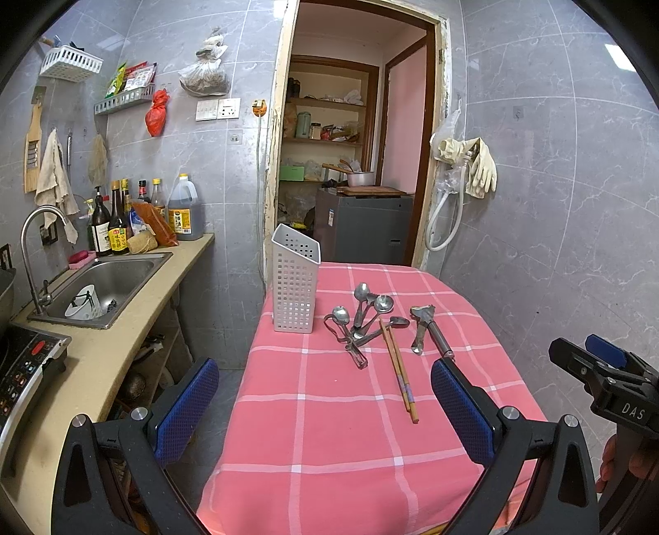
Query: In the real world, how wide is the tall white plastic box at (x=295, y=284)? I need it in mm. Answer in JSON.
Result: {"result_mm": 73}
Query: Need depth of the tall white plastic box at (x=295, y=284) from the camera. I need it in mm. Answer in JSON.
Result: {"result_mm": 406}
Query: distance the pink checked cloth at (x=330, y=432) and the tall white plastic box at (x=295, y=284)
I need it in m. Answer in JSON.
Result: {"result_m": 0.232}
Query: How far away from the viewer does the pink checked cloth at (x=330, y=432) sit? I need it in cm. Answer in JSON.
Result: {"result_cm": 25.9}
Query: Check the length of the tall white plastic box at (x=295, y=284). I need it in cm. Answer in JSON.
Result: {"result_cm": 19.4}
